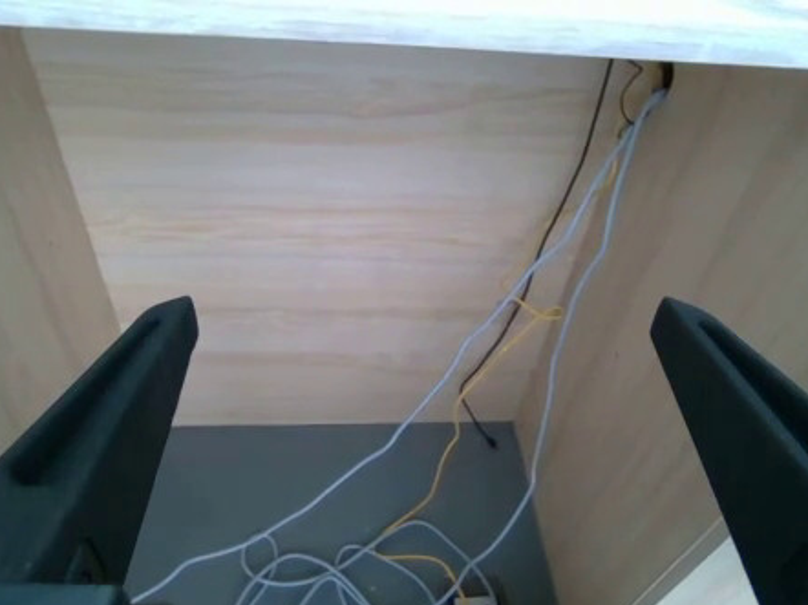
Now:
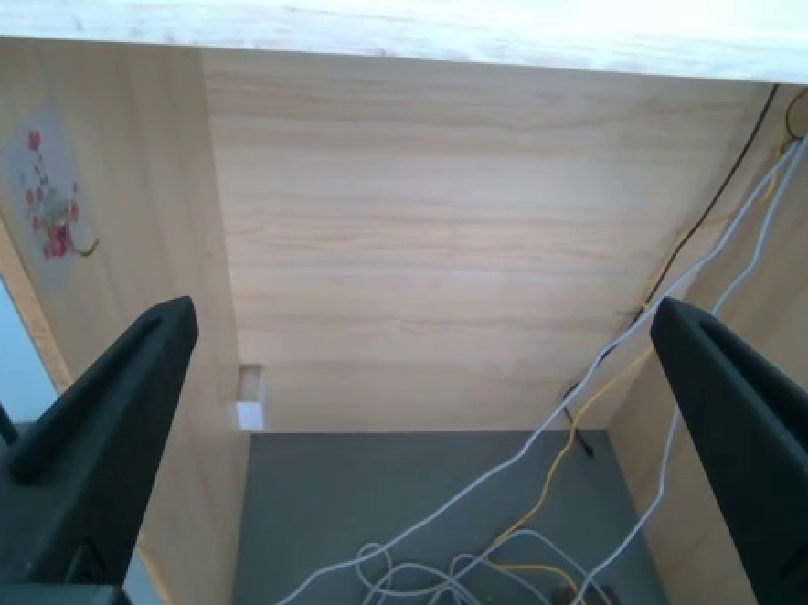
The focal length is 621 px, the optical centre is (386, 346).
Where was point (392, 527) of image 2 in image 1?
[281, 516]
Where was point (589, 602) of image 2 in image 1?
[471, 591]
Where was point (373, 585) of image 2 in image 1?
[255, 575]
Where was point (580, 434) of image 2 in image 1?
[479, 425]
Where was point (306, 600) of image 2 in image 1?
[186, 587]
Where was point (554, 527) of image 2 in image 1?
[444, 517]
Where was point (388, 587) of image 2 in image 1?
[270, 577]
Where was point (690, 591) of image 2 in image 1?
[569, 581]
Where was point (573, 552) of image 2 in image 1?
[460, 542]
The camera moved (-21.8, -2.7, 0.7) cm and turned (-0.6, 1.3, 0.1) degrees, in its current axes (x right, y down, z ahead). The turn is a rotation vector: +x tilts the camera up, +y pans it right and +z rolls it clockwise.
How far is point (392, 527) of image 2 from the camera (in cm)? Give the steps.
In image 1: (281, 516)
Lens distortion: small
With the camera's turn undone = (281, 516) rotated by (0.6, -1.3, -0.1) degrees = (267, 510)
Disparity in x = 267 - 392 = -125 px
Pixels from centre = 267 - 386 = -119 px
Depth = (focal length * move right - pixels from centre * move ahead) / disparity = (621 * (-21.8) - (-119) * 0.7) / (-125) = (-13537.8 - (-83.3)) / (-125) = -13454.5 / (-125) = 107.6 cm
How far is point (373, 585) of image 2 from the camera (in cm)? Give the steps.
In image 1: (255, 575)
Lens distortion: small
With the camera's turn undone = (255, 575) rotated by (0.6, -1.3, -0.1) degrees = (241, 569)
Disparity in x = 241 - 373 = -132 px
Pixels from centre = 241 - 386 = -145 px
Depth = (focal length * move right - pixels from centre * move ahead) / disparity = (621 * (-21.8) - (-145) * 0.7) / (-132) = (-13537.8 - (-101.5)) / (-132) = -13436.3 / (-132) = 101.8 cm
